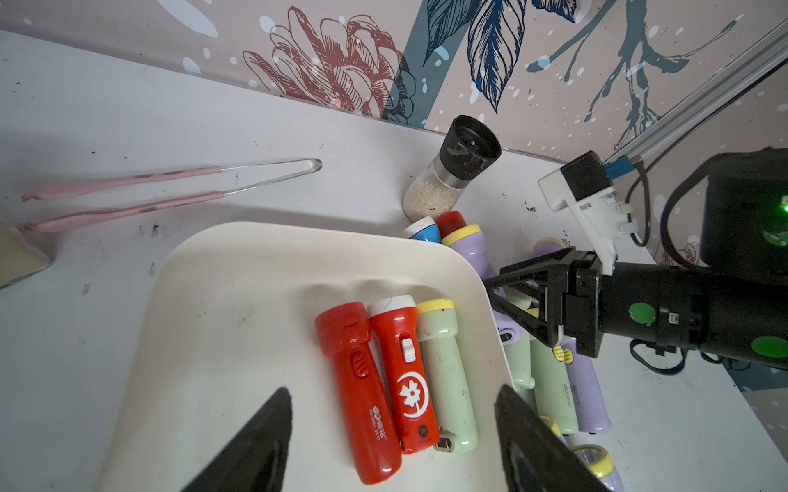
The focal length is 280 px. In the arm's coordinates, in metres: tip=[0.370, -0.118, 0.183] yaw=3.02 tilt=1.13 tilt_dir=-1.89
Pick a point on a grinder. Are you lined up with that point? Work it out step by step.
Grinder: pixel (452, 179)
Where the gripper would land, going straight down: (310, 426)
Gap right in the picture: about 0.104 m
Gap up in the picture: about 0.218 m
Picture right, in the arm's axes = (cos(yaw), sin(yaw)) = (cos(3.02), sin(3.02)) = (-0.993, 0.121)
Picture up, in the arm's axes = (-sin(yaw), cos(yaw)) = (-0.121, -0.993)
Move = gap right * picture right + gap up * picture up = 0.104 * (-0.993, 0.121) + 0.218 * (-0.121, -0.993) = (-0.130, -0.204) m
Target = tip + move = (0.370, -0.118) + (-0.130, -0.204) = (0.240, -0.322) m
Length of the move = sqrt((-0.130)^2 + (-0.204)^2) = 0.242 m
Lined up (within 0.02 m)? 0.242 >= 0.02, so no
